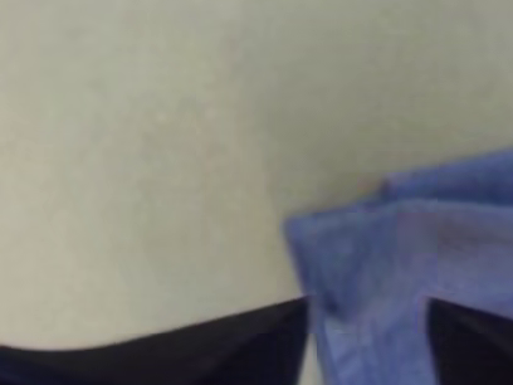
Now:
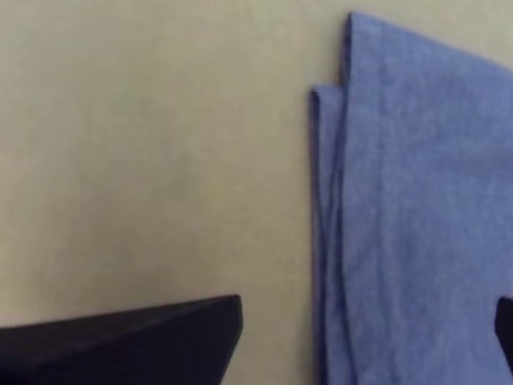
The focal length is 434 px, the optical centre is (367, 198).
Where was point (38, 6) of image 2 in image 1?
[67, 210]
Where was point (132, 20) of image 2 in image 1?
[134, 203]
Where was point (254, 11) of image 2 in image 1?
[222, 163]
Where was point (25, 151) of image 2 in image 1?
[99, 312]
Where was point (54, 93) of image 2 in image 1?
[103, 271]
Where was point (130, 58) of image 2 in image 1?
[143, 233]
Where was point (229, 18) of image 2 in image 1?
[203, 176]
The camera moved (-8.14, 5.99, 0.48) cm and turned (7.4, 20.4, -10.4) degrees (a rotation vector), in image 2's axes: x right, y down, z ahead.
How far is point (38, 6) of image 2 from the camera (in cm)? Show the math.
Match in image 1: (67, 210)
Lens distortion: too large to triangulate
Depth ≈ 10.7 cm
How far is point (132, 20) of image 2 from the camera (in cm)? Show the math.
Match in image 1: (134, 203)
Lens distortion: too large to triangulate
Depth ≈ 12.6 cm
